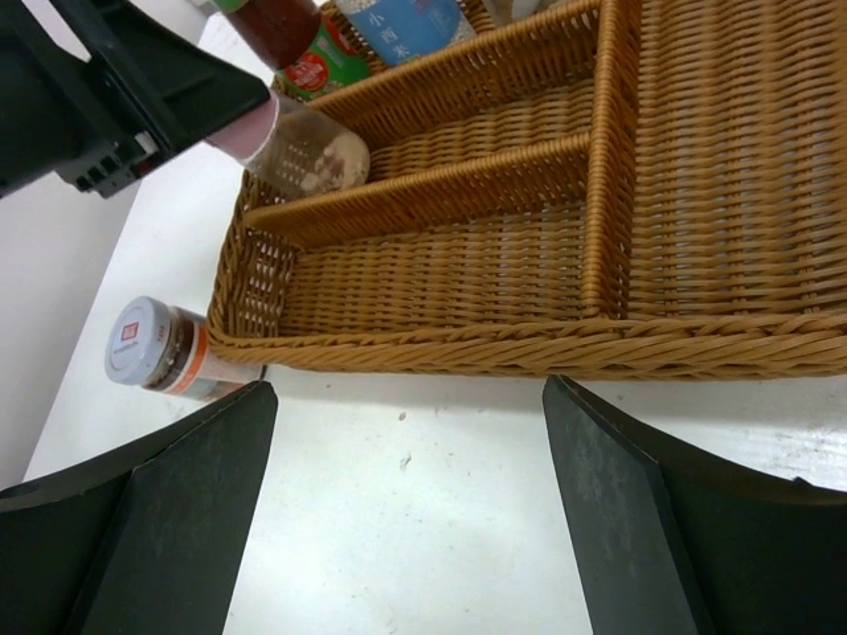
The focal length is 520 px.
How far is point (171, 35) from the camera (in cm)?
25.3
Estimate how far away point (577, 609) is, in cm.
22.9
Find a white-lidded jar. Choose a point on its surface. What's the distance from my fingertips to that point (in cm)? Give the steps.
Where the fingertips would meet: at (408, 389), depth ≈ 14.9 cm
White-lidded jar: at (156, 351), depth ≈ 33.8 cm
Ahead = object depth - fingertip depth = 33.8 - 14.9 = 18.9 cm
Right of the fingertips ≈ -17.1 cm
Down from the fingertips ≈ 0.0 cm
Distance = sqrt(ahead^2 + right^2 + down^2) = sqrt(18.9^2 + (-17.1)^2 + 0.0^2) = 25.5 cm
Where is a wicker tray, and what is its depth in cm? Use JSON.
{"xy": [736, 283], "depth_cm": 22.4}
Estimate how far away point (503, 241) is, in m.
0.306
